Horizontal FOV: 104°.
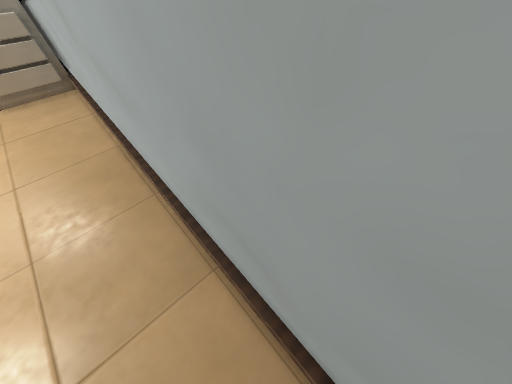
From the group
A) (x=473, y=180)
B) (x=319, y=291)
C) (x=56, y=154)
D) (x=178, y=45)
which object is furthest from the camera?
(x=56, y=154)

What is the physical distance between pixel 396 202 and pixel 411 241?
2.5 centimetres

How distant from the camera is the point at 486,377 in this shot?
0.12 metres

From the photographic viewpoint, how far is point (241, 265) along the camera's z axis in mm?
518

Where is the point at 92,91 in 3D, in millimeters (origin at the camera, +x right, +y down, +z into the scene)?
(-811, -499, 1003)

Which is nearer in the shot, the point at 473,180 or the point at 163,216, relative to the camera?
the point at 473,180

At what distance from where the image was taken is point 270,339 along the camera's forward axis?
568 mm

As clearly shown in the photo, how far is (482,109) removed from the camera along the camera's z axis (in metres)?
0.06

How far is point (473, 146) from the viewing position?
0.07 meters

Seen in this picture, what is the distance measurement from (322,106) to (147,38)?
0.22 m

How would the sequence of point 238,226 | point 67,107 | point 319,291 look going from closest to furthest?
point 319,291 < point 238,226 < point 67,107

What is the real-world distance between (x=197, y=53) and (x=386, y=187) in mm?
166

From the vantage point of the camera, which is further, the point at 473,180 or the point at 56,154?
the point at 56,154

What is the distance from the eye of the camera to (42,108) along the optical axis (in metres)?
1.35

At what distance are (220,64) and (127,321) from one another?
2.435ft

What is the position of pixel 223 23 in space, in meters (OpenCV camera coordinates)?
(-0.020, -0.103, 0.123)

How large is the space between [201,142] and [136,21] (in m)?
0.14

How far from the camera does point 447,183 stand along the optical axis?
0.265 ft

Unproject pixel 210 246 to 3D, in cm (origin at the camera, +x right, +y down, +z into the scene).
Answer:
(-14.3, 17.1, 63.6)

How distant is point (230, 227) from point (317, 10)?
34.6 centimetres

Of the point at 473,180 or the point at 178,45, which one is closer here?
the point at 473,180

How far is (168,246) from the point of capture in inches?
29.19

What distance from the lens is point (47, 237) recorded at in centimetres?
76.5
